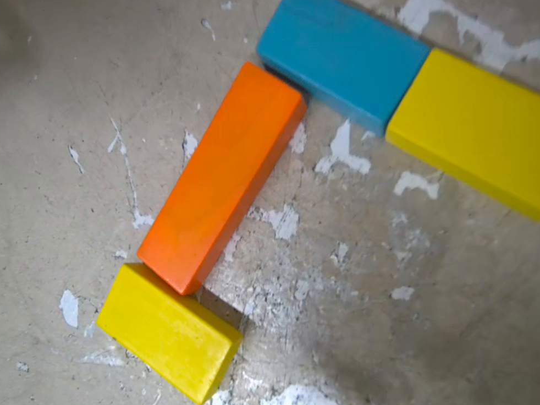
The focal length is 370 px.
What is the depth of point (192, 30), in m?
0.17
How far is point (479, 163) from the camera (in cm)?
12.4
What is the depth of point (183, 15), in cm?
17.4
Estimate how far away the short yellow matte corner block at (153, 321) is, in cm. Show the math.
Actual span ≈ 6.1 cm
Edge pixels: (110, 290), (225, 373)
Apparent span = √((225 − 110)² + (373 − 290)²) = 142 px
Distance from the camera = focal length × actual span ÷ apparent span = 370 × 6.1 ÷ 142 = 15.9 cm
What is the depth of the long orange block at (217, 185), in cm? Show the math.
Actual span ≈ 8.9 cm
Edge pixels: (163, 279), (280, 79)
Apparent span = √((280 − 163)² + (279 − 79)²) = 232 px
Distance from the camera = focal length × actual span ÷ apparent span = 370 × 8.9 ÷ 232 = 14.2 cm
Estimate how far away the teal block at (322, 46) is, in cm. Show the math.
Actual span ≈ 5.9 cm
Edge pixels: (271, 18), (405, 91)
Apparent span = √((405 − 271)² + (91 − 18)²) = 153 px
Distance from the camera = focal length × actual span ÷ apparent span = 370 × 5.9 ÷ 153 = 14.3 cm
